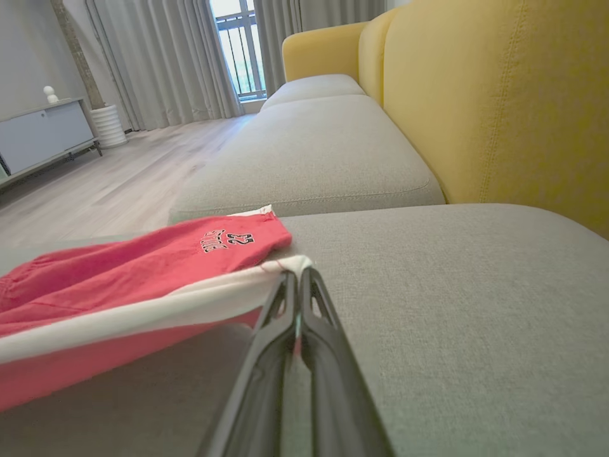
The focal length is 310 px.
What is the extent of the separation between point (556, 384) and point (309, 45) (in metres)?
2.769

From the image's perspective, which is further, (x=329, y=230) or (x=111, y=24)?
(x=111, y=24)

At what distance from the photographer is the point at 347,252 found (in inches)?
13.14

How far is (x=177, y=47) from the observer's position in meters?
3.366

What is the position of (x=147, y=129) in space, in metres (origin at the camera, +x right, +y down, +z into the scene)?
(-1.869, -1.178, 3.737)

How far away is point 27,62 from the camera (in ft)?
8.222

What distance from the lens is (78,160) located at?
2800 millimetres

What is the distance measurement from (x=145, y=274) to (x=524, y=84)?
0.536 m

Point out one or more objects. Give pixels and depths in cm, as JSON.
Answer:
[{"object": "yellow backrest", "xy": [523, 95], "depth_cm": 44.4}]

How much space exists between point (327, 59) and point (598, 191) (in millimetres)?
2403

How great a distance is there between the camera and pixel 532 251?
1.022 feet

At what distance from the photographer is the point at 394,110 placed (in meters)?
1.171

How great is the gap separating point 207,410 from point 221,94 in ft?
12.587

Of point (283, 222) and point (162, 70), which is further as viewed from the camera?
point (162, 70)

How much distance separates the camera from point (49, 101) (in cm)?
256.7

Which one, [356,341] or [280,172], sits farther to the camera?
[280,172]

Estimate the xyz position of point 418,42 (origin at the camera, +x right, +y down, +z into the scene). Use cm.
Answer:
(28.9, -47.4, 83.3)

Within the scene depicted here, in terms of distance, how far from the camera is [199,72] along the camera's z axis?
136.43 inches
